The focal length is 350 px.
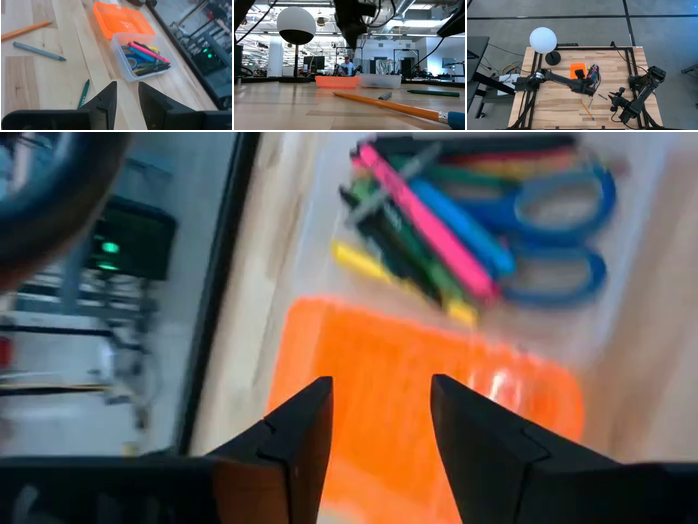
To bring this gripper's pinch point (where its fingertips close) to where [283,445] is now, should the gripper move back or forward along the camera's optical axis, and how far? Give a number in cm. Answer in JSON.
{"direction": "back", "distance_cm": 4.5}

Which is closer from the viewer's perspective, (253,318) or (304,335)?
(304,335)

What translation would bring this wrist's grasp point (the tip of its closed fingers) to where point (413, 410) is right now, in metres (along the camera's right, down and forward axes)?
(0.033, 0.036, 0.136)

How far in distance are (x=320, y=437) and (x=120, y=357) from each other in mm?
3367

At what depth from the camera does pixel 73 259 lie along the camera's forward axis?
2.286 meters

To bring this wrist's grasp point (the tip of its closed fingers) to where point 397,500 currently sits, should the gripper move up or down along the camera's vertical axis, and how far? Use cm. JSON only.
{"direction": "down", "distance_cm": 10.0}

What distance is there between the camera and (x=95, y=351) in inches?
116.84

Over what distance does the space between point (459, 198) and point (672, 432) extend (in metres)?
0.166

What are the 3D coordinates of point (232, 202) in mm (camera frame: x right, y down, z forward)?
(-138, -152, 411)

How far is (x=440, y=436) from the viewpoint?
0.095 m

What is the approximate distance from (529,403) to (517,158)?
0.462 ft

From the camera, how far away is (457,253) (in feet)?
0.654

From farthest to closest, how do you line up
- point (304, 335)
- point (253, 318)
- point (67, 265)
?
point (67, 265), point (253, 318), point (304, 335)

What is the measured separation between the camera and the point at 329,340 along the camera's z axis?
300 mm

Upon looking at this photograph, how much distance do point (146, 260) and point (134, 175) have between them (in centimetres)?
68.8

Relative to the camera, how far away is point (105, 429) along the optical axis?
3.006m

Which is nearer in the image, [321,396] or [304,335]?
[321,396]

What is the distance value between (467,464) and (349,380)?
20.7cm

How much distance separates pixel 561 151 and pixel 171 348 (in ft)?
9.082

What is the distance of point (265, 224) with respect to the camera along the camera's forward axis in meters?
0.383

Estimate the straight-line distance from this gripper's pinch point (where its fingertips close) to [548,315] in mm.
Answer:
129

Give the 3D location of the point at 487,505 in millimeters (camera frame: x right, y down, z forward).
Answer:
(28, 36, 72)

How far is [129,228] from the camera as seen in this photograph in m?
2.364

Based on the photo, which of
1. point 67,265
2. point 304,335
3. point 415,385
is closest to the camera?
point 415,385

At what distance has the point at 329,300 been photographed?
0.257 meters

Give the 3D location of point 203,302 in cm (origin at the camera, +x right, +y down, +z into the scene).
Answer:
(-18.1, -3.6, 43.1)

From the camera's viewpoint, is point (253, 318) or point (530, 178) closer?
point (530, 178)
